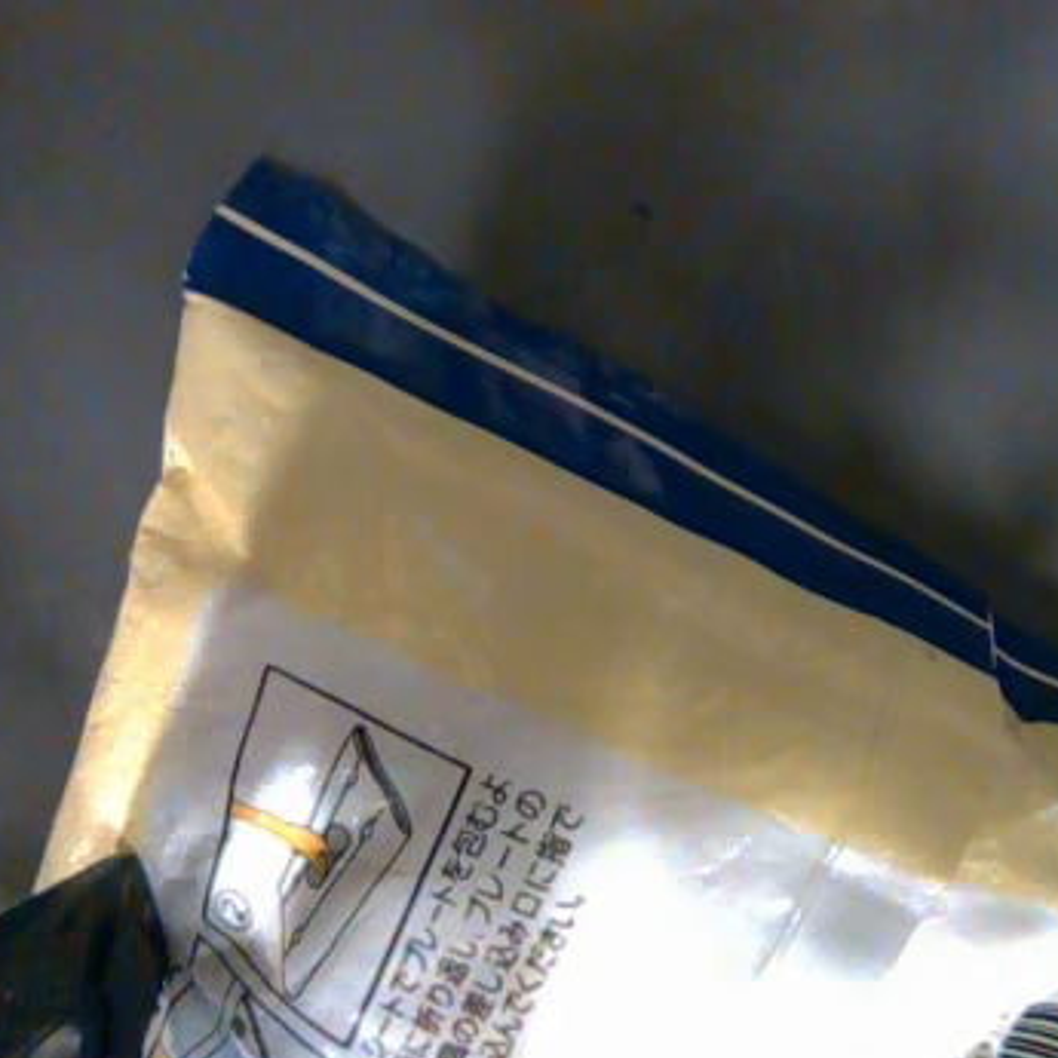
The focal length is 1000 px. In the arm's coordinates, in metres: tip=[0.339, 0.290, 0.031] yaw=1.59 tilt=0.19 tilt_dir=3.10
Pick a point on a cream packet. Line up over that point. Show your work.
Cream packet: pixel (654, 765)
Going straight down, the gripper lands at: (648, 906)
Error right in the image ~ 0.000 m
Error up in the image ~ 0.017 m
Image right, in the arm's axes = (cos(yaw), sin(yaw)) = (cos(1.59), sin(1.59)) = (-0.019, 1.000)
Image up, in the arm's axes = (-sin(yaw), cos(yaw)) = (-1.000, -0.019)
Move = error right * image right + error up * image up = 0.000 * (-0.019, 1.000) + 0.017 * (-1.000, -0.019) = (-0.017, 0.000) m
New position = tip + move = (0.339, 0.290) + (-0.017, 0.000) = (0.322, 0.290) m
Distance to move = sqrt((-0.017)**2 + 0.000**2) = 0.017 m
Already lined up (within 0.02 m)? 0.017 < 0.02, so yes
